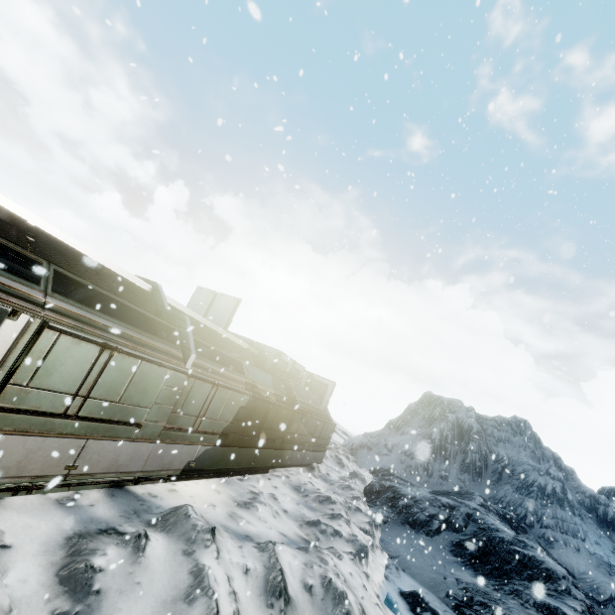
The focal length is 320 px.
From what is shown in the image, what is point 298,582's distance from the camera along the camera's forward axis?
687 cm

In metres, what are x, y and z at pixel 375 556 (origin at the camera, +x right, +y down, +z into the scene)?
(2.55, 9.43, 11.82)

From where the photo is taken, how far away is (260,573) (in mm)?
6278

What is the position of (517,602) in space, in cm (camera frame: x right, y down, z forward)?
(716, 1012, 1077)

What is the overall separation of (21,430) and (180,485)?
15.4 feet

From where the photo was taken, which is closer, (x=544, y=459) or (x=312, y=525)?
(x=312, y=525)

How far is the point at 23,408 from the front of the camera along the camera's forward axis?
5.15 meters

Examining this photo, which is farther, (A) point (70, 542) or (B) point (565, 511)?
(B) point (565, 511)

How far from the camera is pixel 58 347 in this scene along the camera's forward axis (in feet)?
17.7

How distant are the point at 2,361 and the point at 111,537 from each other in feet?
11.1

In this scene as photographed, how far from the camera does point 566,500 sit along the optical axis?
25.9 m

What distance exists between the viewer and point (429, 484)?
2880cm

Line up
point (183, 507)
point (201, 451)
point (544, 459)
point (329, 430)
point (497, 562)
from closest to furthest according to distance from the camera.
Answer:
point (183, 507) < point (201, 451) < point (497, 562) < point (329, 430) < point (544, 459)

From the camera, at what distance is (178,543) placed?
5.77 metres

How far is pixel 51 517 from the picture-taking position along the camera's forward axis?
531 cm

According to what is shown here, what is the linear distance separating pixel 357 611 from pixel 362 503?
957 cm

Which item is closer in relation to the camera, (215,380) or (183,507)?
(183,507)

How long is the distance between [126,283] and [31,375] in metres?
4.29

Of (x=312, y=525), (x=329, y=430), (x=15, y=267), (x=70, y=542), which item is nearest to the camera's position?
(x=70, y=542)

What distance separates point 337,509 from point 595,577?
22.6m

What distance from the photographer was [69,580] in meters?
4.44

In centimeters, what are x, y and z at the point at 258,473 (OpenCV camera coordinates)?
(-201, 682, 1282)

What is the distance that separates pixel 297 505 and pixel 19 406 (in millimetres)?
9838
